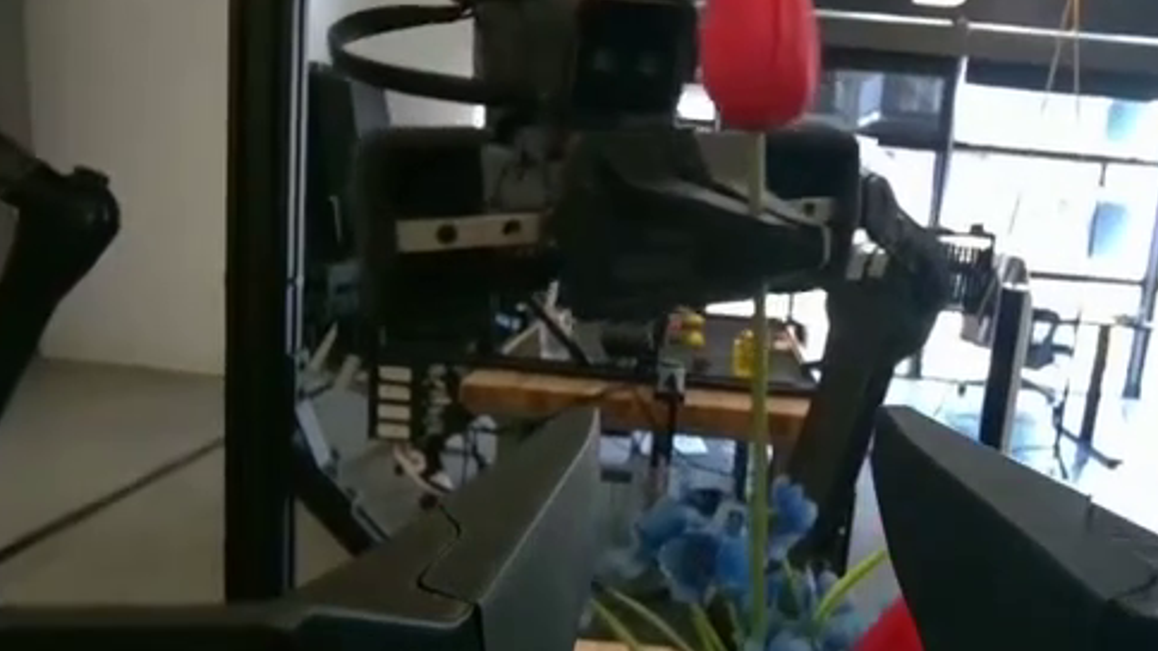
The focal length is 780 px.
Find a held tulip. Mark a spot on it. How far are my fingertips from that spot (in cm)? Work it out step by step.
Where the fingertips would meet: pixel (758, 444), depth ≈ 10.9 cm
Held tulip: pixel (757, 34), depth ≈ 19.9 cm
Ahead = object depth - fingertip depth = 19.9 - 10.9 = 9.0 cm
Right of the fingertips ≈ 0.8 cm
Down from the fingertips ≈ -9.0 cm
Distance = √(ahead² + right² + down²) = √(9.0² + 0.8² + (-9.0)²) = 12.8 cm
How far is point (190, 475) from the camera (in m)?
2.967
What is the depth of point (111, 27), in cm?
366.5
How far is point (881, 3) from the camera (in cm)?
443.9
